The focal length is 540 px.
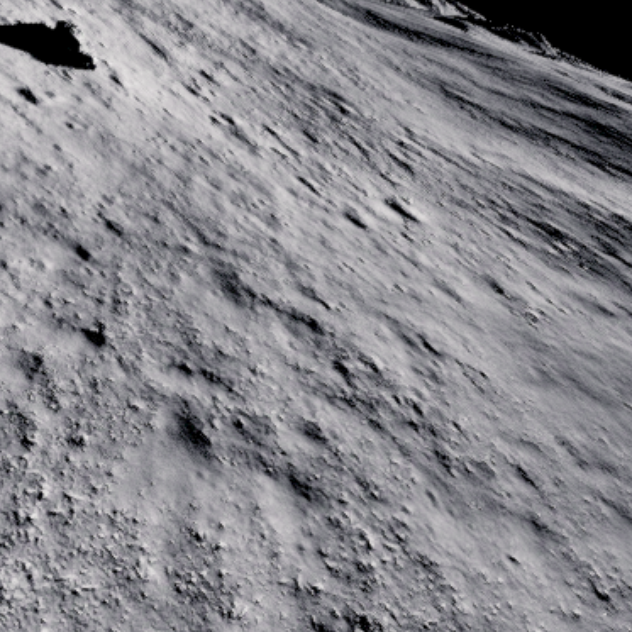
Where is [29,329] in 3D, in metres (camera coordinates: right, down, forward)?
(-4.07, 0.19, 8.52)

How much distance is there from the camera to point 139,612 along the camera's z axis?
603 cm

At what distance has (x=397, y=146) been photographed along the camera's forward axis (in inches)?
1044

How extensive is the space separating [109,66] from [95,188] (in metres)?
8.20

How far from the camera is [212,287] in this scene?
36.4ft

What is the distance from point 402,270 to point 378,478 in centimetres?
777

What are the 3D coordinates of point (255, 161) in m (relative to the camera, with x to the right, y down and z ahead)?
(-1.78, -4.82, 17.33)

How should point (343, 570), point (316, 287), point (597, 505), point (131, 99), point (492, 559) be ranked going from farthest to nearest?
point (131, 99) > point (316, 287) > point (597, 505) > point (492, 559) > point (343, 570)

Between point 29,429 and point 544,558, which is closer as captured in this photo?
point 29,429

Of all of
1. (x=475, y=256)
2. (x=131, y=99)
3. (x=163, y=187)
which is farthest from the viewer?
(x=475, y=256)

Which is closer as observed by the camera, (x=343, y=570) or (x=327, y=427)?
(x=343, y=570)

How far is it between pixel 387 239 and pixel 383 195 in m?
3.80

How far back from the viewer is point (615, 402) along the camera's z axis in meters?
13.2

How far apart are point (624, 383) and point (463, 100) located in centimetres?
3857

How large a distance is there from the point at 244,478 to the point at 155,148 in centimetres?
1039

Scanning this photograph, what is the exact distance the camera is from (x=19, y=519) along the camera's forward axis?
638cm

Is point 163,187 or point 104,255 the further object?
point 163,187

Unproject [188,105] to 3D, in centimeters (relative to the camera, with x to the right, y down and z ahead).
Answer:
(-407, -700, 1880)

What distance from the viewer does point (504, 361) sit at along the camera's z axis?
13.1m

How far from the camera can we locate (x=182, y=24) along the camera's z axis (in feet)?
89.6

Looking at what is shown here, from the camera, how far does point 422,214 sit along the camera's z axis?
19.7m

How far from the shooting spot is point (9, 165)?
1154 centimetres

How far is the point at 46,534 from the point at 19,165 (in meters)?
8.11
